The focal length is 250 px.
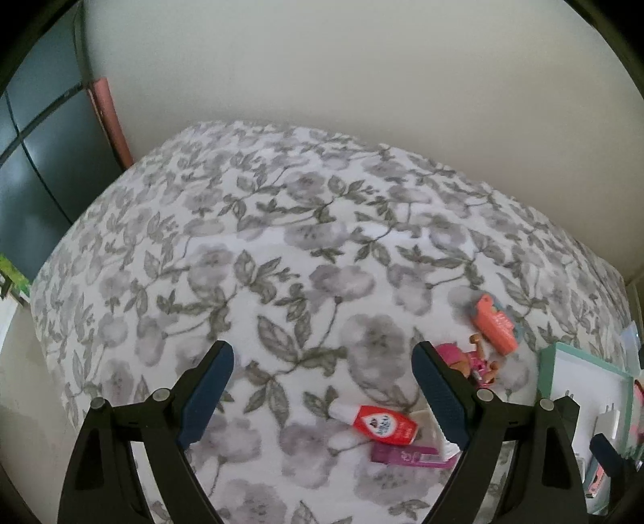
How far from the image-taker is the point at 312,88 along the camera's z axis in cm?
42.1

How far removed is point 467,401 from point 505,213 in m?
0.394

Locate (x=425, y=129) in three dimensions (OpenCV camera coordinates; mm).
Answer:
(202, -284, 387)

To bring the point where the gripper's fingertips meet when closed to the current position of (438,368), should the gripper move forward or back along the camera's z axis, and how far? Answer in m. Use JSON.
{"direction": "back", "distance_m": 0.045}

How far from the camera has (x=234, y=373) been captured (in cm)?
21.1

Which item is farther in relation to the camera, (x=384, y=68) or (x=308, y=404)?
(x=384, y=68)

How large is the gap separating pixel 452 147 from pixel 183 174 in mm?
529

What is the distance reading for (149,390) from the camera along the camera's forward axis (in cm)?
19.5

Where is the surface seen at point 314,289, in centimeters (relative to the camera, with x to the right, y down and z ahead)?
(-0.7, 1.2, 25.8)

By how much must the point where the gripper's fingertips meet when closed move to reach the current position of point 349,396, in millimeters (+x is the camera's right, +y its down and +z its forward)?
(25, 70, 69)

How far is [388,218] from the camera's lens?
0.313 metres

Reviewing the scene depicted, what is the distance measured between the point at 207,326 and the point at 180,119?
833mm

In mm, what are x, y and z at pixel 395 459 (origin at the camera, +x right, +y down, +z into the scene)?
(61, 150, 157)

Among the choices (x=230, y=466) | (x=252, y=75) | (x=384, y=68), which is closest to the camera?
(x=230, y=466)

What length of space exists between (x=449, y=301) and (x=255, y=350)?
0.208 meters

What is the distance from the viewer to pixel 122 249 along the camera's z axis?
0.994 ft

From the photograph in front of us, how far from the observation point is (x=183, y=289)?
0.857 feet

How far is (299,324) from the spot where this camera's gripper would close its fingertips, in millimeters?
110

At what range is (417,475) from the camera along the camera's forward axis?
6.04 inches

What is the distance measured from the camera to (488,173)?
1.237 feet

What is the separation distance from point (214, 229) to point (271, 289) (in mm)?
133

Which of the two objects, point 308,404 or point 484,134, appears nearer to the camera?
point 308,404

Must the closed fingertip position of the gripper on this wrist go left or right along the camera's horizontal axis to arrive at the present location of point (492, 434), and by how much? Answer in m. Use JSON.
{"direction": "right", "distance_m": 0.050}

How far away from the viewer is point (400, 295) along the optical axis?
25.2cm

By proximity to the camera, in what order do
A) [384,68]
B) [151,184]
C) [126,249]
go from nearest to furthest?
[126,249] < [384,68] < [151,184]

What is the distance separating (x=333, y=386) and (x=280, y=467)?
0.090 metres
